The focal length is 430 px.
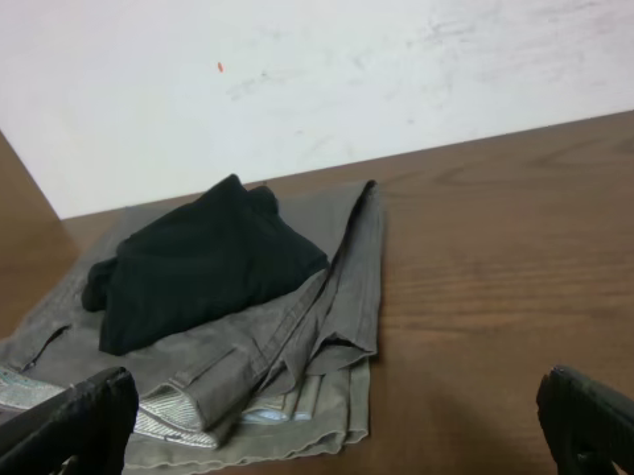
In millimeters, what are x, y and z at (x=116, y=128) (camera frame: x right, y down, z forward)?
(-282, -154, 620)

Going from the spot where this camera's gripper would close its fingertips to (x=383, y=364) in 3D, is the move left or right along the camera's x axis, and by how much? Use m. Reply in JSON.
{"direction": "right", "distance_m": 0.043}

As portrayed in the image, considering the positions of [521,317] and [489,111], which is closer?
[521,317]

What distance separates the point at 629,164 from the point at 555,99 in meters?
0.147

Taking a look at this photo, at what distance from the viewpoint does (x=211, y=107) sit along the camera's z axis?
585 millimetres

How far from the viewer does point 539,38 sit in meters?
0.498

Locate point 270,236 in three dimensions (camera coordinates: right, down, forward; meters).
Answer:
(-0.039, -0.001, 0.363)

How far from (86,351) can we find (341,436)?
186 mm

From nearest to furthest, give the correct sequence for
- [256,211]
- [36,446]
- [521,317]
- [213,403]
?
[36,446] → [213,403] → [521,317] → [256,211]

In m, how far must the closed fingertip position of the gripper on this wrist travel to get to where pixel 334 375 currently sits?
0.196

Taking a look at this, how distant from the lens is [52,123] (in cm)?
63.2

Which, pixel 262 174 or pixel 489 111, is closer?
pixel 489 111

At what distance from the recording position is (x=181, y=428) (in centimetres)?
23.7

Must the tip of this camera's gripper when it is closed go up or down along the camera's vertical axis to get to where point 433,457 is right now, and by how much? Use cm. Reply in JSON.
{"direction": "down", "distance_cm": 9.0}

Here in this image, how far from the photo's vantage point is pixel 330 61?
1.757ft

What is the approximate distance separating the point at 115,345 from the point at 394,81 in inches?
17.11

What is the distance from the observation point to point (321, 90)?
55.6 cm

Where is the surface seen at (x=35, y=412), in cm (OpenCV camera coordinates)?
(-4.6, 2.9, 7.2)

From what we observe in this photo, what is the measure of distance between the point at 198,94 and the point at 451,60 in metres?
0.328

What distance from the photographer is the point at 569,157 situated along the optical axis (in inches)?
18.51

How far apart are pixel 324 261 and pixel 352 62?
312 mm

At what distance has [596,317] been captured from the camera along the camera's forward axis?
0.284m

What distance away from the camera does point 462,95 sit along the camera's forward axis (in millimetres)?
542

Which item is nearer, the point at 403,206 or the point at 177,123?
the point at 403,206

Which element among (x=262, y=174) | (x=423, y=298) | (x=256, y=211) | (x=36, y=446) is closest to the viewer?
(x=36, y=446)

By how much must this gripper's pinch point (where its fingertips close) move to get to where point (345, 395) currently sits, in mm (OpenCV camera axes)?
(14, 66, 175)

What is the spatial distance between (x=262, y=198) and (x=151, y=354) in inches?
7.21
